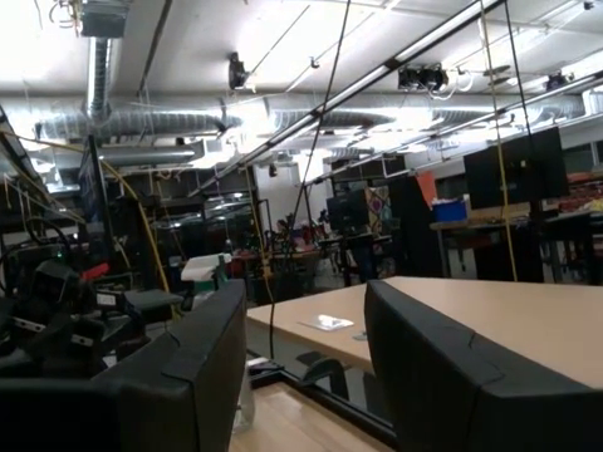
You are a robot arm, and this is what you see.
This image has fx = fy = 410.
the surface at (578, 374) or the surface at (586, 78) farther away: The surface at (586, 78).
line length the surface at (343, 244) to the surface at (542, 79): 3.53 m.
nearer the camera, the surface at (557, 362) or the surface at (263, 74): The surface at (557, 362).
